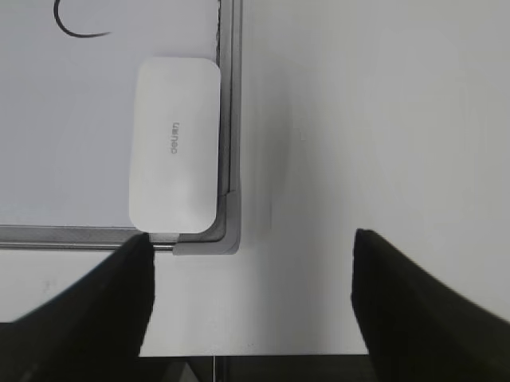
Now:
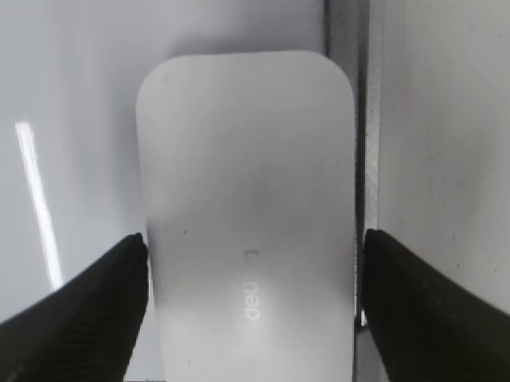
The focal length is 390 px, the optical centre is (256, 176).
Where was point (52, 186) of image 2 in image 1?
[79, 119]
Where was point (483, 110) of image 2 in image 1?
[289, 100]
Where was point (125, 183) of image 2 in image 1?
[117, 119]
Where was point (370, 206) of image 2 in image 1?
[237, 137]
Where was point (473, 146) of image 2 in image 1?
[286, 116]
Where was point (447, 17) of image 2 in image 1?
[271, 61]
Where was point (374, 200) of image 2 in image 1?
[240, 136]
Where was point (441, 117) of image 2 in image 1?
[271, 102]
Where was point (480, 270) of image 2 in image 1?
[294, 178]
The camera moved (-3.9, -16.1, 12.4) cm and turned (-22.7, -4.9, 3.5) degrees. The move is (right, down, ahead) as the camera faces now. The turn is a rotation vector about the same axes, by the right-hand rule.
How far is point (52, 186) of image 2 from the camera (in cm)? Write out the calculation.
Match in image 1: (79, 119)
Lens distortion: small
With the camera's turn undone = (79, 119) rotated by (22.7, 4.9, -3.5) degrees = (88, -40)
Disparity in y = -40 - 186 = -226 px
Pixels from centre = -40 - 176 = -216 px
Depth = (focal length * move down - pixels from centre * move ahead) / disparity = (390 * (-16.1) - (-216) * 12.4) / (-226) = (-6279 - (-2678.4)) / (-226) = -3600.6 / (-226) = 15.9 cm
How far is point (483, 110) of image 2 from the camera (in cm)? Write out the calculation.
Match in image 1: (289, 100)
Lens distortion: small
With the camera's turn undone = (289, 100) rotated by (22.7, 4.9, -3.5) degrees = (322, -90)
Disparity in y = -90 - 110 = -200 px
Pixels from centre = -90 - 176 = -266 px
Depth = (focal length * move down - pixels from centre * move ahead) / disparity = (390 * (-16.1) - (-266) * 12.4) / (-200) = (-6279 - (-3298.4)) / (-200) = -2980.6 / (-200) = 14.9 cm
